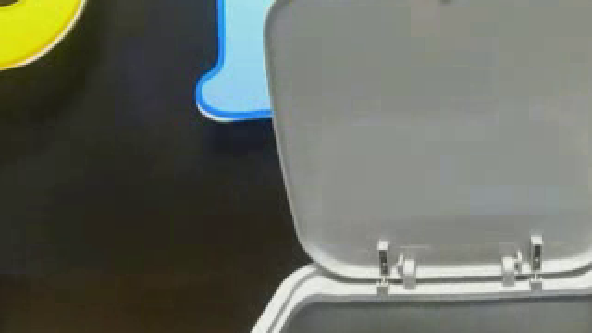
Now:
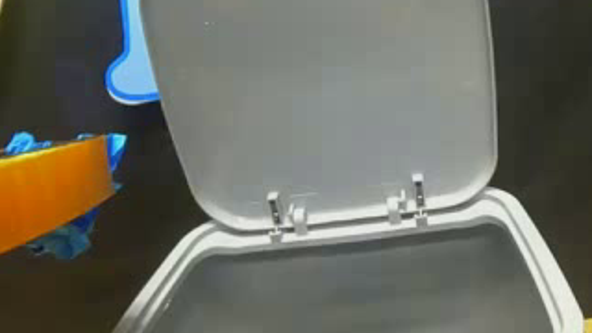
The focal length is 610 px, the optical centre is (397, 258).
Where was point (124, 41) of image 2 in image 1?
[219, 53]
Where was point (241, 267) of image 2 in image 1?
[344, 315]
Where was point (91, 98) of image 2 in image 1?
[177, 109]
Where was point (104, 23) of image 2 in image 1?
[198, 30]
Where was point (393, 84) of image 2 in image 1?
[525, 141]
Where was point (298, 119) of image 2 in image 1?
[421, 168]
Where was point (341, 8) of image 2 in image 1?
[482, 57]
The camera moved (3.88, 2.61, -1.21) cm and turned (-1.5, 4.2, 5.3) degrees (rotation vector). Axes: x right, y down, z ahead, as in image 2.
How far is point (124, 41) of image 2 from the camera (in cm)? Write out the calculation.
Match in image 1: (219, 53)
Lens distortion: too large to triangulate
Depth by eye ~ 48.8 cm
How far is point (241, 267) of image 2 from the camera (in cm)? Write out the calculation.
Match in image 1: (344, 315)
Lens distortion: too large to triangulate
Depth by eye ~ 36.8 cm
